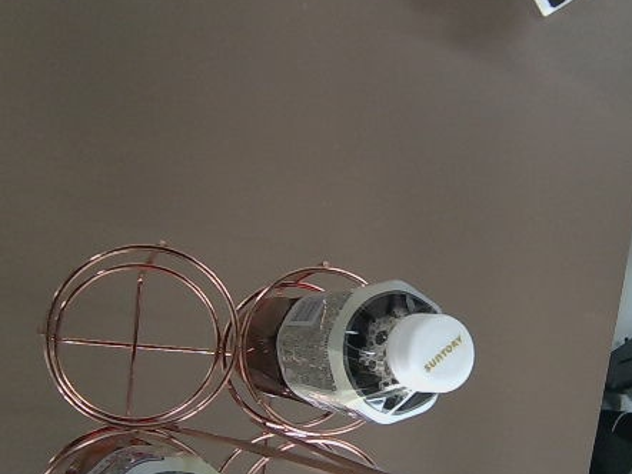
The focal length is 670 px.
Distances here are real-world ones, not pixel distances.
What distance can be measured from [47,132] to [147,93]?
0.087 metres

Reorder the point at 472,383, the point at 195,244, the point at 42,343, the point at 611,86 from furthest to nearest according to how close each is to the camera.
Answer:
the point at 611,86 > the point at 472,383 > the point at 195,244 > the point at 42,343

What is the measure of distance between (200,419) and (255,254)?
0.149 meters

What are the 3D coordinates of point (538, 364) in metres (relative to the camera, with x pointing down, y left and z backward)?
(0.128, -0.223, -0.648)

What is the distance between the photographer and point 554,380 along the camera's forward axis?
65.0 centimetres

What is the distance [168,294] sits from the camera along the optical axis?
1.886 ft

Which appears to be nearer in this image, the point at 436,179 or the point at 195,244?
the point at 195,244

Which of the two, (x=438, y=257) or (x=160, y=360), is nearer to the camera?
(x=160, y=360)

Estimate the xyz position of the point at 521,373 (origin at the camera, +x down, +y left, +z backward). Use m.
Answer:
(0.136, -0.204, -0.643)

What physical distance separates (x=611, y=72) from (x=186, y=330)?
1.698 ft

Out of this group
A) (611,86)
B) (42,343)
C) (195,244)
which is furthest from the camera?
(611,86)

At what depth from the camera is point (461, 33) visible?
0.669 m

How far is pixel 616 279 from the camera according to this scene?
2.232 feet

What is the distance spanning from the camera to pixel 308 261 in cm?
60.7

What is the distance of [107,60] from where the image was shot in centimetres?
58.6

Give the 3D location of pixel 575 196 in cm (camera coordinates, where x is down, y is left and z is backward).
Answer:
(-4.3, -27.0, -68.0)

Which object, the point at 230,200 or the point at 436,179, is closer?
the point at 230,200

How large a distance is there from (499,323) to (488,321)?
0.013 meters

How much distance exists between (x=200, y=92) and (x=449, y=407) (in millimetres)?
369

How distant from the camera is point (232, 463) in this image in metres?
0.567

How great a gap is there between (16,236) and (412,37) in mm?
399

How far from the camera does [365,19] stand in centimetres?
64.6

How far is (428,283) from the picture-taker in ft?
2.074
